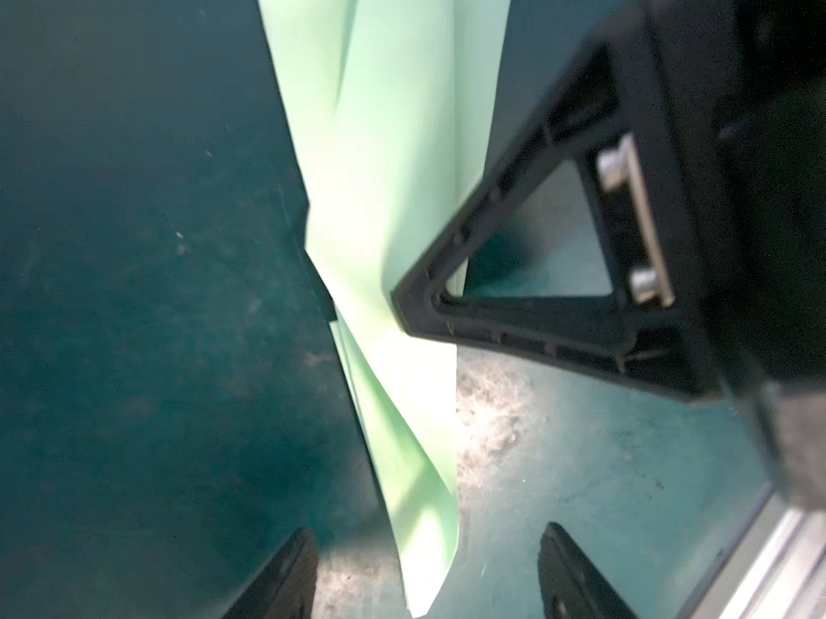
how far sideways is the narrow pointed paper plane at (398, 204) from the tool tip
Use a full sentence.
Answer: The arm's lateral step to align the jaws with the narrow pointed paper plane at (398, 204) is 0.3 in left.
Does the rail at (809, 565) sit on the left-hand side of the gripper in this picture?
Answer: no
How much does the wrist need to advance for the fingertips to be even with the rail at (809, 565)? Use a full sentence.
Answer: The gripper's remaining advance to be level with the rail at (809, 565) is 2.2 in.
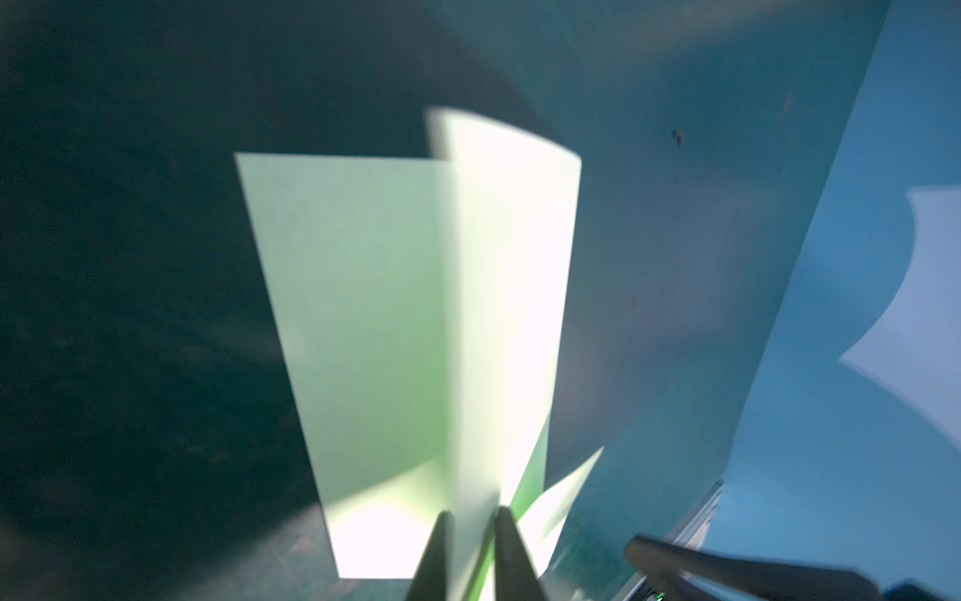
how far sideways is the paper plane at (364, 313) from the tool tip
Use a full sentence.
Answer: The arm's lateral step to align the jaws with the paper plane at (364, 313) is 1.1 in left.
How much does the wrist need to advance for the fingertips to be even with the paper plane at (364, 313)? Use a full sentence.
Answer: The gripper's remaining advance to be level with the paper plane at (364, 313) is 0.6 in.
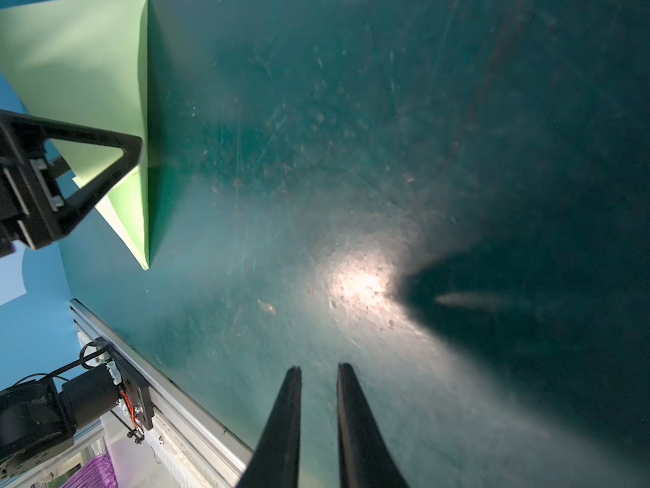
how far sideways is the plane at (88, 84) from the tool tip
Use a full sentence.
Answer: The arm's lateral step to align the jaws with the plane at (88, 84) is 6.4 in left.
How much does the wrist need to advance for the fingertips to be even with the plane at (88, 84)? Use a full sentence.
Answer: The gripper's remaining advance to be level with the plane at (88, 84) is 6.5 in.
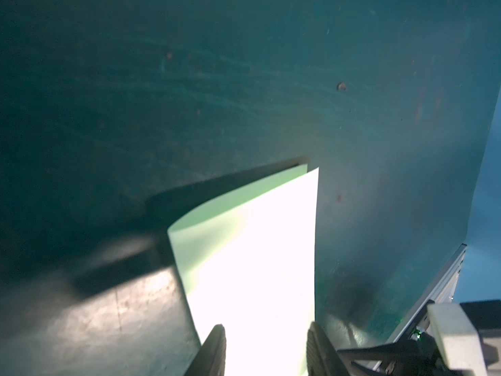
How much does the wrist need to advance for the fingertips to be even with the paper at (254, 260)? Use a full sentence.
Answer: The gripper's remaining advance to be level with the paper at (254, 260) is 2.0 in.
